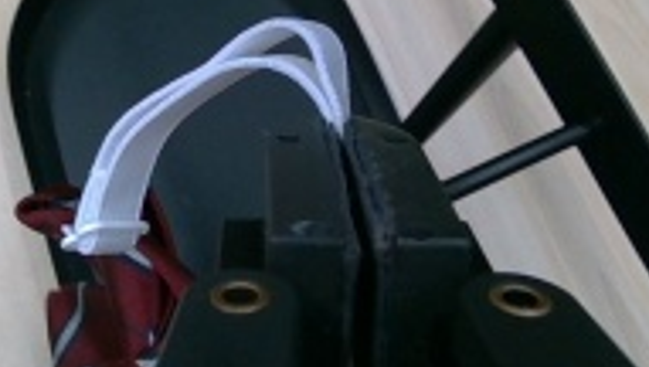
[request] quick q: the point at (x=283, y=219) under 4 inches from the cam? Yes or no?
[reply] Yes
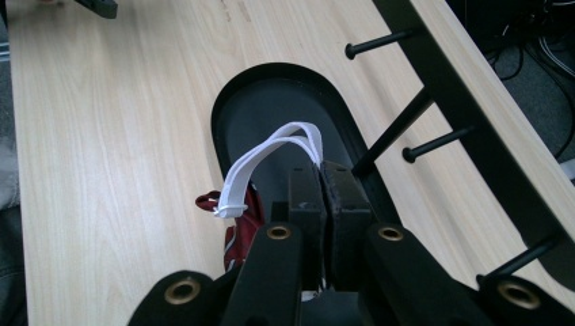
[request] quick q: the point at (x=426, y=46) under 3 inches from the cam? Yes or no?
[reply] No
